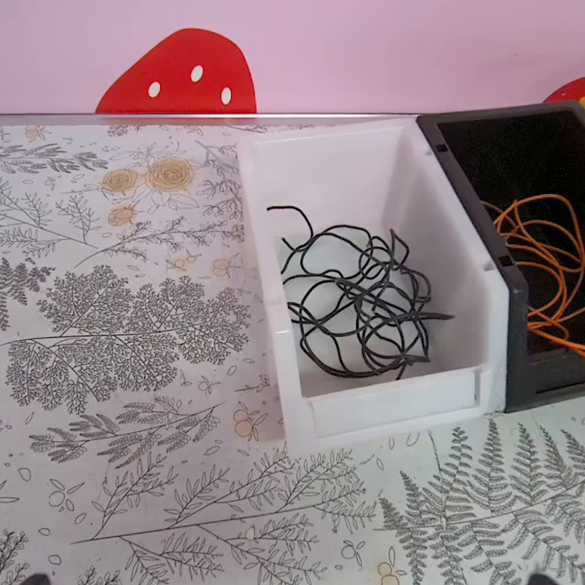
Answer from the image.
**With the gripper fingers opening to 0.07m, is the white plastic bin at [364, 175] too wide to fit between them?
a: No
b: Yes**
b

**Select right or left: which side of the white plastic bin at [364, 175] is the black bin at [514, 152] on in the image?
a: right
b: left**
a

